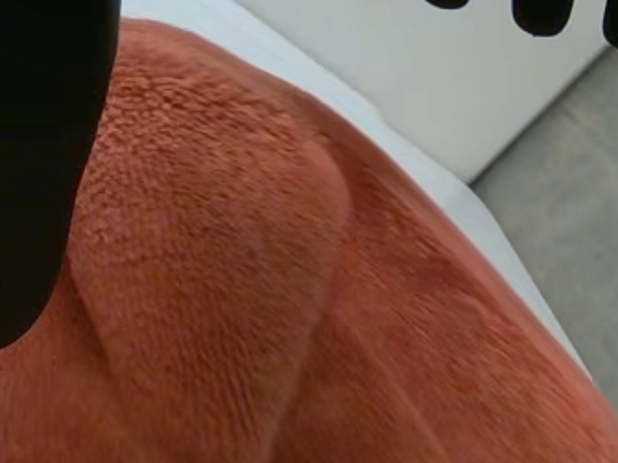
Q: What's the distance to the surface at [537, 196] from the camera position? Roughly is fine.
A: Around 0.78m
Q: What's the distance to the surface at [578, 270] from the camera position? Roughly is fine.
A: Around 0.69m
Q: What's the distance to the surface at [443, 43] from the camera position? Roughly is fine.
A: Around 0.75m
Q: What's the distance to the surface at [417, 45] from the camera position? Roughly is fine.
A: Around 0.74m
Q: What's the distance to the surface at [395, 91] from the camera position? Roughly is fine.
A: Around 0.76m
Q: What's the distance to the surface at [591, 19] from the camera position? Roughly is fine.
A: Around 0.75m
